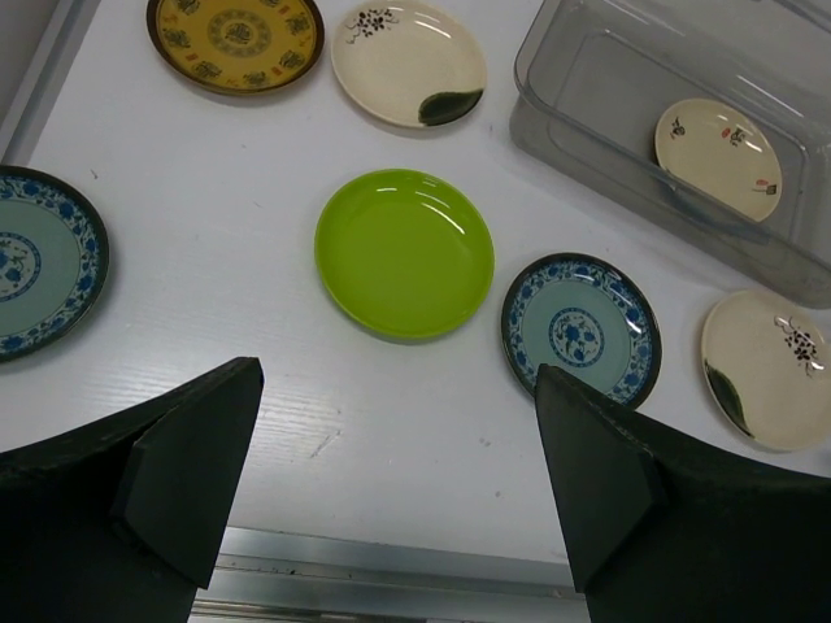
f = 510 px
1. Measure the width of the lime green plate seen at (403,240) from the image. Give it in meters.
Approximately 0.150 m
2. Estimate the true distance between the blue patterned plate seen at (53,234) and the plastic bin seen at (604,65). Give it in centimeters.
Approximately 55.1 cm
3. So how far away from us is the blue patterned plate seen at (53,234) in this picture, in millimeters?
Approximately 373 mm
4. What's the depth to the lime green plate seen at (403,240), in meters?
Approximately 0.435 m
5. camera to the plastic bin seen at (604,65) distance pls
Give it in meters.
Approximately 0.554 m
